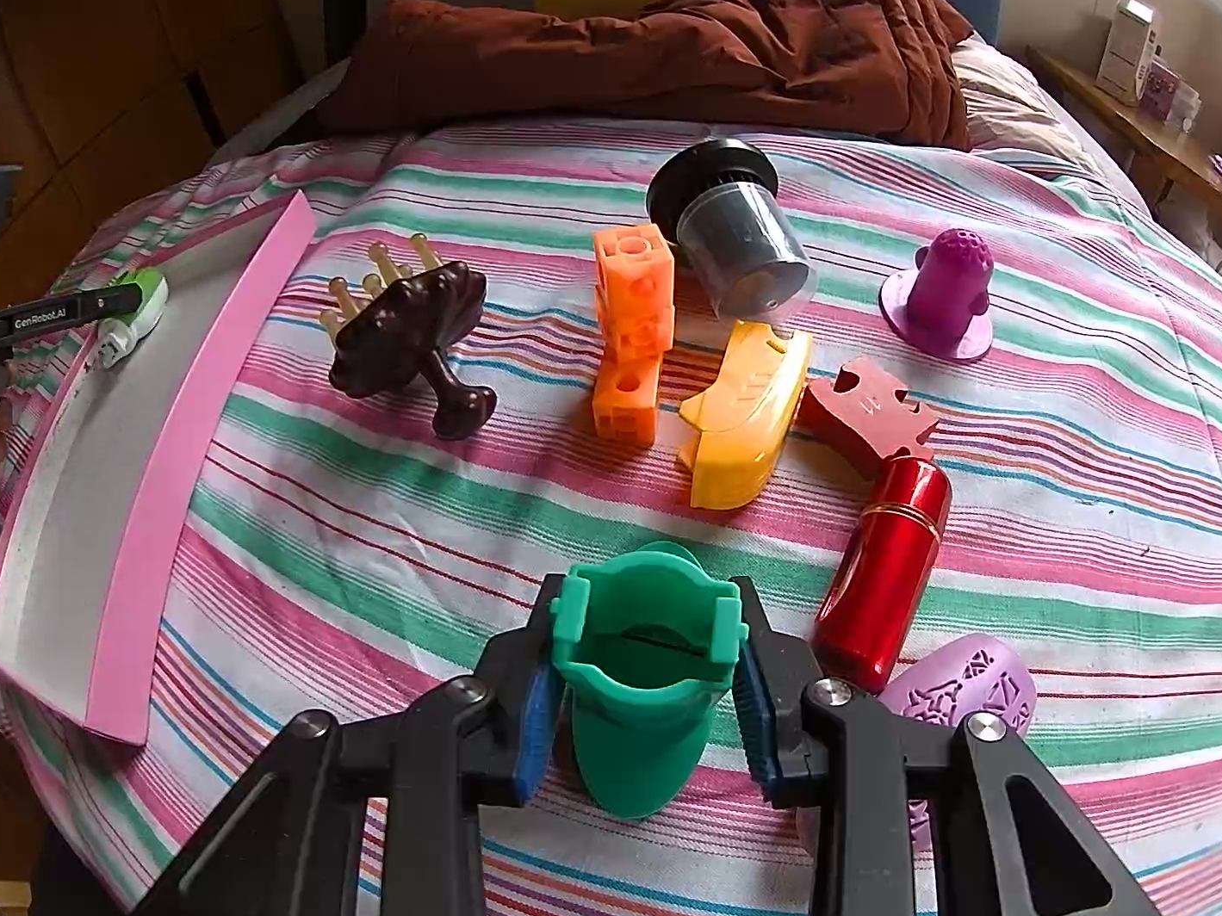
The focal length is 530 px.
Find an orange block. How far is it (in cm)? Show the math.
Location: (633, 331)
Edge pixels: (598, 324), (673, 324)
Apparent size = 673 - 598 = 75 px
Real size: about 2.3 cm
Depth = focal length * real size / apparent size = 530 * 2.3 / 75 = 16.3 cm
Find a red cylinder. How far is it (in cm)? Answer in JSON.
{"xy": [883, 572], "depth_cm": 12.4}
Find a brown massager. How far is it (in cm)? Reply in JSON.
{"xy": [409, 336], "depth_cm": 14.8}
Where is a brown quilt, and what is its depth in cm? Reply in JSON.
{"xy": [693, 47], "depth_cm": 26.2}
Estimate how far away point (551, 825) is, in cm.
10.9
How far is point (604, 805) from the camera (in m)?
0.107
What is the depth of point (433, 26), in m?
0.250
